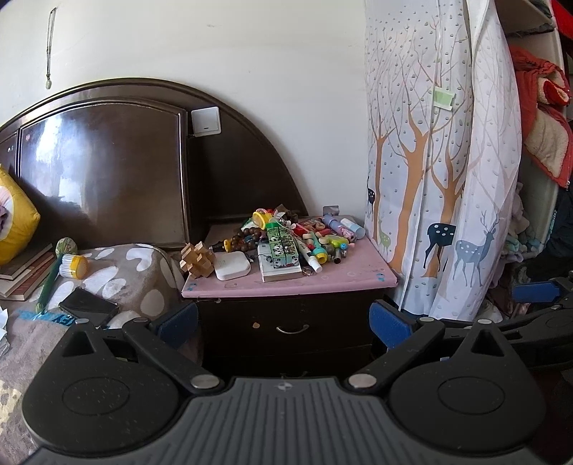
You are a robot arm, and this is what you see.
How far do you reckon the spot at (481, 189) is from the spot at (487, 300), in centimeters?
39.0
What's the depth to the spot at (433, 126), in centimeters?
41.5
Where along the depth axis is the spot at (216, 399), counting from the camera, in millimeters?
52
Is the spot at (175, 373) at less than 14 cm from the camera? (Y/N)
Y
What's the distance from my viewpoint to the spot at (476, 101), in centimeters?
33.1
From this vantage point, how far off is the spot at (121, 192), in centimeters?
65.8
